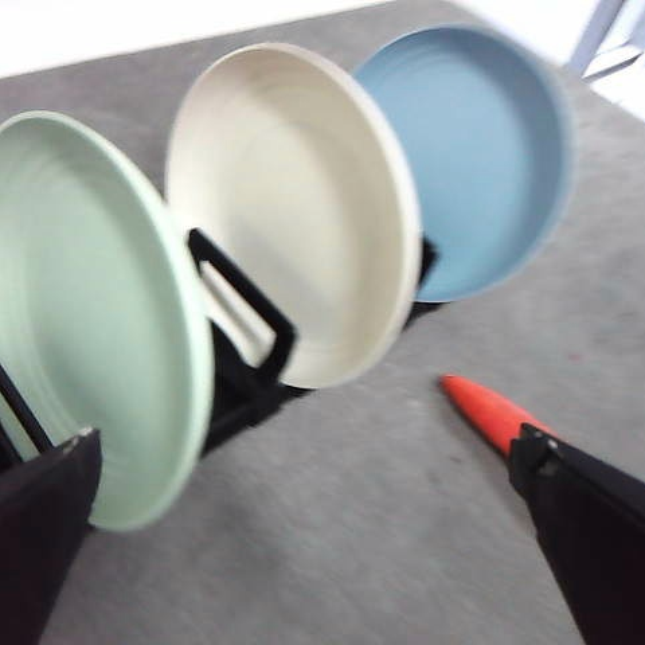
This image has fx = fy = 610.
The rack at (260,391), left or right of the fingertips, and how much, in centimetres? Left: 3.2 cm
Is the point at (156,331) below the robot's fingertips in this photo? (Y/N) N
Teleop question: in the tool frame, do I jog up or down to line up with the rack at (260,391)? Down
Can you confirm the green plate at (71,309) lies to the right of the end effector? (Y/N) N
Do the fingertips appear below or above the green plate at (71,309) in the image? Below
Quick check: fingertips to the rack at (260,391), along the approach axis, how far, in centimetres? 24.2 cm
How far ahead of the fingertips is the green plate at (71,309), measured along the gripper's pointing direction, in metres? 0.203 m
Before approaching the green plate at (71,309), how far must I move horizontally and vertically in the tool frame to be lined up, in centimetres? Left: 13.0 cm; down: 3.9 cm
